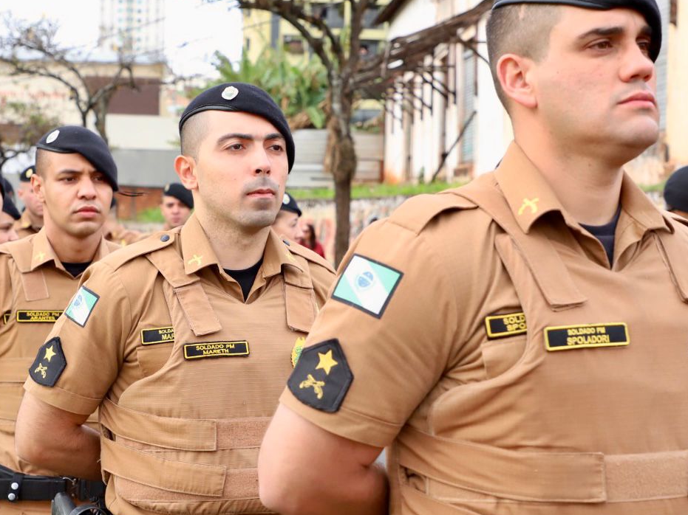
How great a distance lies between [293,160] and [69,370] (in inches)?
44.5

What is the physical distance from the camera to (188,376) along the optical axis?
2924 mm

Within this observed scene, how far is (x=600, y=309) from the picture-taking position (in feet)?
6.23

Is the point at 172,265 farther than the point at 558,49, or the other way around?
the point at 172,265

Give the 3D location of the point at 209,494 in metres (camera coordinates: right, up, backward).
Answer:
(-0.37, -0.66, -2.83)

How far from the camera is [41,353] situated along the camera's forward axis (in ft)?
10.1

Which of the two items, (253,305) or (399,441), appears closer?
(399,441)

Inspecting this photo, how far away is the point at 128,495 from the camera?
2912 mm

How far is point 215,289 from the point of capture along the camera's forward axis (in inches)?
124

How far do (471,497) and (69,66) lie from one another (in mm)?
24119

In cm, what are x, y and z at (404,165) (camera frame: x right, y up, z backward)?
(160, 244, -2758)

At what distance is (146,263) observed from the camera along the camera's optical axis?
311 centimetres

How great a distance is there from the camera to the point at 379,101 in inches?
764

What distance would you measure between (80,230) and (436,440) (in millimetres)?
2394

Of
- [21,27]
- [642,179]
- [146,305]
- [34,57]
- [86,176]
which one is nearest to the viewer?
[146,305]

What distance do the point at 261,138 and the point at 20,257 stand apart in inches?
48.5

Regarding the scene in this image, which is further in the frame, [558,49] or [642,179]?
[642,179]

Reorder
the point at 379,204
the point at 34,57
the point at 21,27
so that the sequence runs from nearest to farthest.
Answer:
the point at 379,204 < the point at 21,27 < the point at 34,57

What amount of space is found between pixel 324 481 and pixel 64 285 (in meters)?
2.29

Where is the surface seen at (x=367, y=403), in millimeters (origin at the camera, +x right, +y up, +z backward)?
(43, -268, -1882)

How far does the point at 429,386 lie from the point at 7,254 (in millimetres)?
2530

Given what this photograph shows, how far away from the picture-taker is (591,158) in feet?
6.69

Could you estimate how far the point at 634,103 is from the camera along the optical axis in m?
1.98
